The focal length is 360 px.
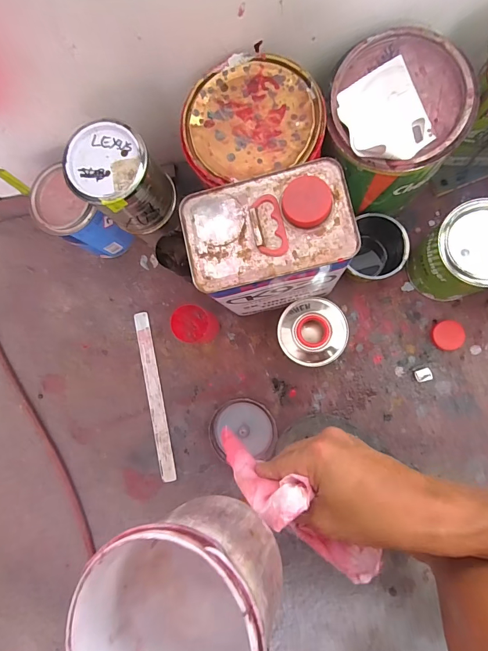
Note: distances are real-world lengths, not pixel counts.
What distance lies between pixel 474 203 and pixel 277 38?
308mm

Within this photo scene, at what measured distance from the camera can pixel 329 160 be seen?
35.5cm

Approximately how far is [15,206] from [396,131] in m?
0.651

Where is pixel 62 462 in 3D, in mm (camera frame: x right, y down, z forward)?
(-314, 238, 626)

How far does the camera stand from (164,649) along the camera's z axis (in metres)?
0.218

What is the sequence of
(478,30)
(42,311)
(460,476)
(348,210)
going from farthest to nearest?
(42,311) > (460,476) > (478,30) > (348,210)

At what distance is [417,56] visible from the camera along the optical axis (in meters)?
0.414

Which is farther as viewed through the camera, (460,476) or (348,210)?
(460,476)

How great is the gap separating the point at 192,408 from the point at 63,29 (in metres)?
0.513

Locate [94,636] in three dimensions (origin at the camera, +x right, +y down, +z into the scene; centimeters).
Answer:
(-7.9, 16.4, 19.1)

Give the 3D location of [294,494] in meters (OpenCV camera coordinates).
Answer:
(0.041, 0.137, 0.294)

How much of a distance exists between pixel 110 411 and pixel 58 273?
26.9 centimetres

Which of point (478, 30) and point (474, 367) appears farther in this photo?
point (474, 367)

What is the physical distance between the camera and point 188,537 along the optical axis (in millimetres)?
176

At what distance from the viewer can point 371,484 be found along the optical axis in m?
0.265

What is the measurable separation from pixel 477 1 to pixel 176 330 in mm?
530

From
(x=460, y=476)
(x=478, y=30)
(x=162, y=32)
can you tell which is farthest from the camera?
(x=460, y=476)

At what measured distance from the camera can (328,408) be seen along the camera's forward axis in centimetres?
57.8

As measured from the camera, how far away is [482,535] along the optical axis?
238 millimetres

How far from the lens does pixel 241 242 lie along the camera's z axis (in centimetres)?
36.3

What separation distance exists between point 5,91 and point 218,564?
55.0 centimetres

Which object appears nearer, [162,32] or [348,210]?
[348,210]

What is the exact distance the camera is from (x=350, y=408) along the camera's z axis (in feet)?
1.880
